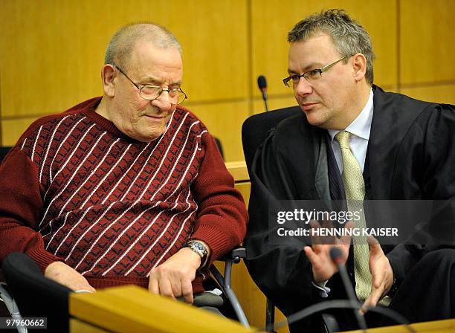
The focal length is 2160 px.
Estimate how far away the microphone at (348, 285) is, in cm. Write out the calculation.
Edges: (334, 247), (365, 332)
Actual size across the line of sight ≈ 14.9 cm
Size in pixels = √((365 − 334)² + (332 − 247)²) = 90 px
Depth = focal length × actual size ÷ size in pixels = 2160 × 14.9 ÷ 90 = 357.6 cm
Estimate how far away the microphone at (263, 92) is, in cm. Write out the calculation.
Edges: (259, 75), (268, 111)
Actual size across the line of sight ≈ 7.7 cm
Size in pixels = √((268 − 259)² + (111 − 75)²) = 37 px
Depth = focal length × actual size ÷ size in pixels = 2160 × 7.7 ÷ 37 = 449.5 cm
